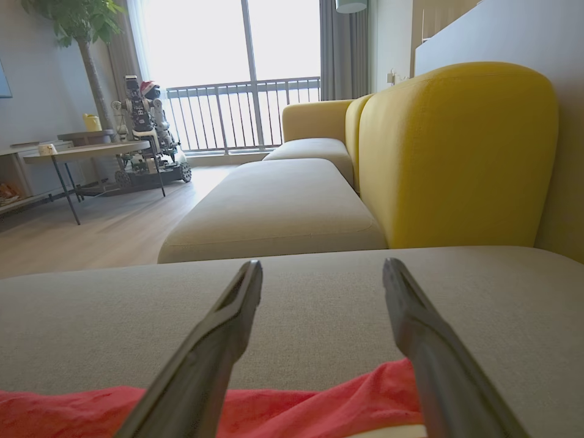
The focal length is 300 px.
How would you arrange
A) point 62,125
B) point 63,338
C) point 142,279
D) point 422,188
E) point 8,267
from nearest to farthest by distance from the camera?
point 63,338 → point 142,279 → point 422,188 → point 8,267 → point 62,125

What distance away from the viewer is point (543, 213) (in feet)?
1.843

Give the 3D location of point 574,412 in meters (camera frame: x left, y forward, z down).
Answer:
(-0.213, 0.203, 0.147)

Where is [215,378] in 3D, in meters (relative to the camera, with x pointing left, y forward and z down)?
(0.017, 0.071, 0.036)

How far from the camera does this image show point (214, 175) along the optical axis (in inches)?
120.18

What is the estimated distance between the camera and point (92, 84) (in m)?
2.738

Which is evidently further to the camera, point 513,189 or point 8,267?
point 8,267

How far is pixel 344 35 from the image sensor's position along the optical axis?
2870 millimetres

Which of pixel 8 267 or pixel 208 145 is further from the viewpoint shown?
pixel 208 145

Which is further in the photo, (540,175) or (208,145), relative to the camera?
(208,145)

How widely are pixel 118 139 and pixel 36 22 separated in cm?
104.0

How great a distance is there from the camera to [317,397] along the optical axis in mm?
215

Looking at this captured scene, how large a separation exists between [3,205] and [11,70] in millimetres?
1018

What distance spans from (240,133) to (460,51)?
2.804 metres

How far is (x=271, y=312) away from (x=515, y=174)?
51.1 centimetres

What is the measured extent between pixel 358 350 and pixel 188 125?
12.076 ft

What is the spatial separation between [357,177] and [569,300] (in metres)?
1.323

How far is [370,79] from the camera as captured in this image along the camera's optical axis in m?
2.851

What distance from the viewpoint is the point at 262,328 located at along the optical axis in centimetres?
33.1

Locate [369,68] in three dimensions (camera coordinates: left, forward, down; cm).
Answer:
(-75.1, 288.4, -146.0)

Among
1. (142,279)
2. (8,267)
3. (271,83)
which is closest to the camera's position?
(142,279)

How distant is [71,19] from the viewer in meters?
2.388

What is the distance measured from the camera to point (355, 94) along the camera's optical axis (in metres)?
3.028
